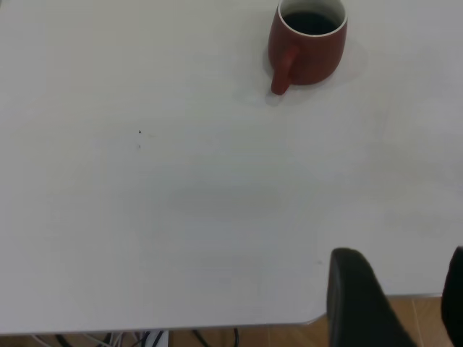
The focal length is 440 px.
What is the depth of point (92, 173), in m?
0.519
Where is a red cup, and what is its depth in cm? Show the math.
Position in the image: (302, 59)
Opposite edges: (268, 47), (343, 47)
Size in pixels = 343 - 268 = 75 px
Actual size ≈ 9.1 cm
Distance = focal length · actual size / size in pixels = 440 · 9.1 / 75 = 53.4 cm
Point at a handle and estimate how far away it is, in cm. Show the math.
Position in the image: (280, 83)
Opposite edges: (277, 94), (291, 46)
Size in pixels = √((291 - 277)² + (94 - 46)²) = 50 px
Actual size ≈ 5.9 cm
Distance = focal length · actual size / size in pixels = 440 · 5.9 / 50 = 51.9 cm
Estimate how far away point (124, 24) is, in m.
0.627
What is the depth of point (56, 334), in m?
0.446
